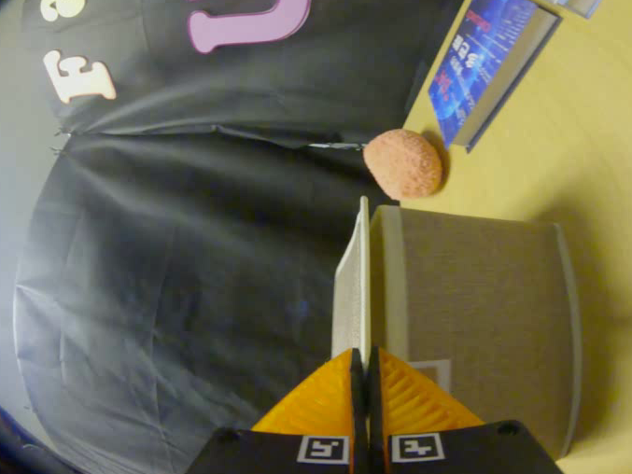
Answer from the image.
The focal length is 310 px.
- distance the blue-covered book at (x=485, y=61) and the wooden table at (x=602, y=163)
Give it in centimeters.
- 21.4 centimetres.
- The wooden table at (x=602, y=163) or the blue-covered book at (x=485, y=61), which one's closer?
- The wooden table.
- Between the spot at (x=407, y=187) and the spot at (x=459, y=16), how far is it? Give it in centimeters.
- 42.3 centimetres.
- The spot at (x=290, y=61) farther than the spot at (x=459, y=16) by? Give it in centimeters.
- 27.1 centimetres.
